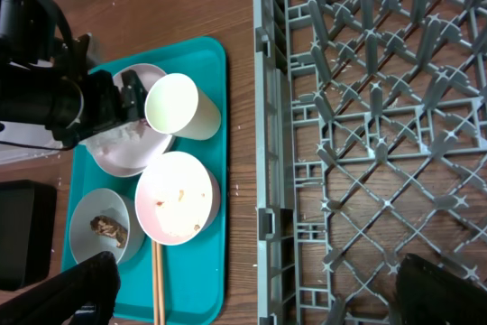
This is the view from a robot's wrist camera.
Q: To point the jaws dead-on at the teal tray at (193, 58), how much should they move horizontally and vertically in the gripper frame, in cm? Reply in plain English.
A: Aligning the claw with the teal tray at (193, 58) in the end effector's frame takes 10.3 cm left and 2.8 cm up.
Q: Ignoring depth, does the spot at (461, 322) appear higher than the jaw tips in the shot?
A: No.
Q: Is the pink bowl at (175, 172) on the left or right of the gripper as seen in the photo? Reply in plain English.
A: In the photo, the pink bowl at (175, 172) is found to the left of the gripper.
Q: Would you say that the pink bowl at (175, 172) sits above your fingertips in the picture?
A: Yes.
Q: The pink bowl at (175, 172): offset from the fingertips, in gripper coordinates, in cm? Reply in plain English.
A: Using the gripper's own axes, the move from the fingertips to the pink bowl at (175, 172) is 11.4 cm left, 11.1 cm down and 28.8 cm forward.
